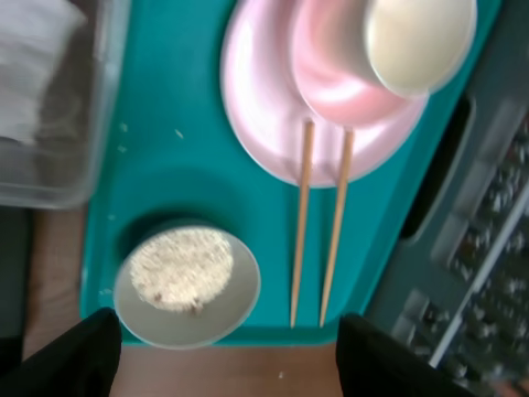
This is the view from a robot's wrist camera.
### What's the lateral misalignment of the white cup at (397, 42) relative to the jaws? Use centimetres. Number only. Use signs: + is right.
12

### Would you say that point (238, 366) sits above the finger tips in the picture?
nope

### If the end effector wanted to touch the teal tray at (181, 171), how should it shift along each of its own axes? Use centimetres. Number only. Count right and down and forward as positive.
(-4, 4, 21)

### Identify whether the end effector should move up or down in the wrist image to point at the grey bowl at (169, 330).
down

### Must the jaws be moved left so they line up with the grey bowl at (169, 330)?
yep

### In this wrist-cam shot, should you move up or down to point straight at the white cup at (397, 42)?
up

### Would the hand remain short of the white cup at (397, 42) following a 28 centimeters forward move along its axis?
nope

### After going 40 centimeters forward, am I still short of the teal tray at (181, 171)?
nope

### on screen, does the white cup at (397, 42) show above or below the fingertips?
above

